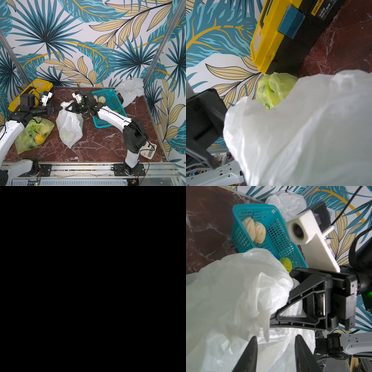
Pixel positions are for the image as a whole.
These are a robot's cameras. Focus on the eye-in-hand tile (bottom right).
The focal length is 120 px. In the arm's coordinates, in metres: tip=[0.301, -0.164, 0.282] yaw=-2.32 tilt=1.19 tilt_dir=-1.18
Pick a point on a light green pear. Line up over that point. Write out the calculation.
Light green pear: pixel (286, 262)
Going straight down, the gripper lands at: (188, 344)
Offset right in the picture: about 0.256 m
Offset up in the picture: about 0.298 m
Picture right, in the arm's axes = (cos(yaw), sin(yaw)) = (cos(-2.32), sin(-2.32)) = (-0.681, -0.732)
Picture up, in the arm's axes = (-sin(yaw), cos(yaw)) = (0.732, -0.681)
Move = offset right * picture right + offset up * picture up = 0.256 * (-0.681, -0.732) + 0.298 * (0.732, -0.681) = (0.044, -0.390) m
New position = tip + move = (0.301, -0.164) + (0.044, -0.390) = (0.345, -0.554) m
Distance to move = sqrt(0.044^2 + (-0.390)^2) = 0.392 m
Lined up to begin with (within 0.02 m)? 0.392 >= 0.02, so no
